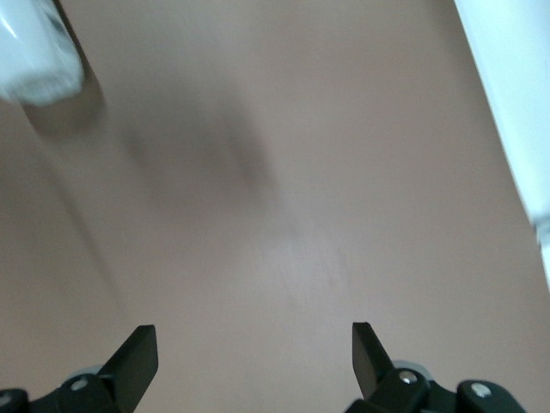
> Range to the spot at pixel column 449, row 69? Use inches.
Close to 13.8 in.
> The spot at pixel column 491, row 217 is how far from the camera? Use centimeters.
Maybe 36.4 cm.
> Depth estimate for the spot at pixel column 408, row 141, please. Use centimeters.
Around 35.1 cm.
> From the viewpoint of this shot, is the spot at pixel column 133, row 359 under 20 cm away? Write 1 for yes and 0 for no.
1
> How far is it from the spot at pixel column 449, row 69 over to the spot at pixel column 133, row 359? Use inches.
~15.2 in
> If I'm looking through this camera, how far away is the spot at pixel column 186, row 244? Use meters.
0.341 m or so.
